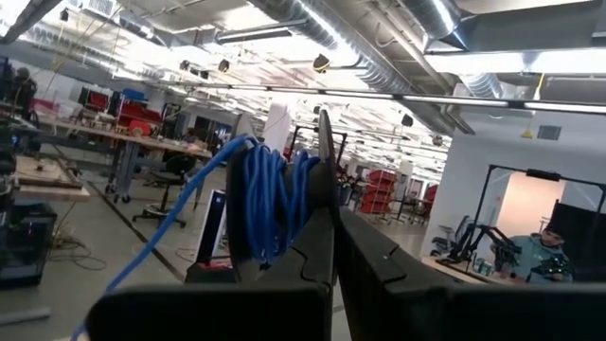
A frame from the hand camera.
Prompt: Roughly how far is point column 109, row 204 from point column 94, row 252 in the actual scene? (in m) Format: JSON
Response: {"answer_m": 1.548}

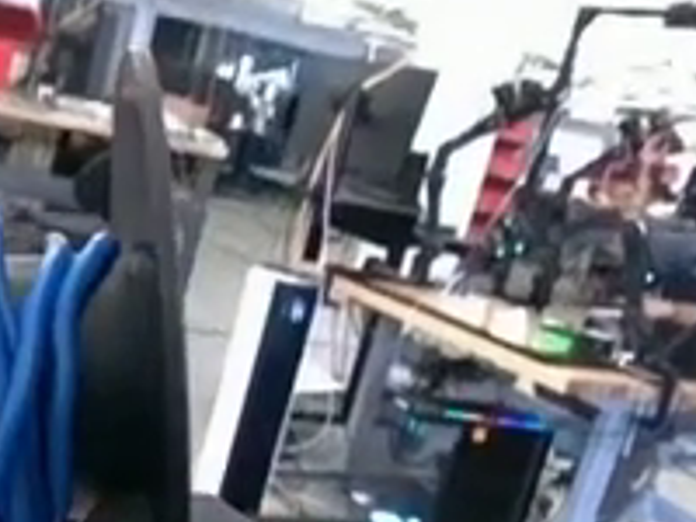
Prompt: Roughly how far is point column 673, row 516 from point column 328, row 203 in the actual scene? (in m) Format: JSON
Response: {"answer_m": 1.489}

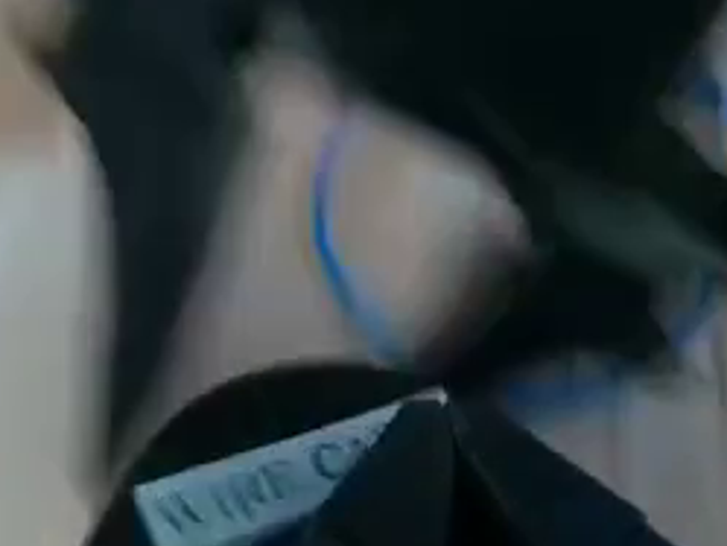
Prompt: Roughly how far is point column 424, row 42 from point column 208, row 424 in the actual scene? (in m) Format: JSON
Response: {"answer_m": 0.052}

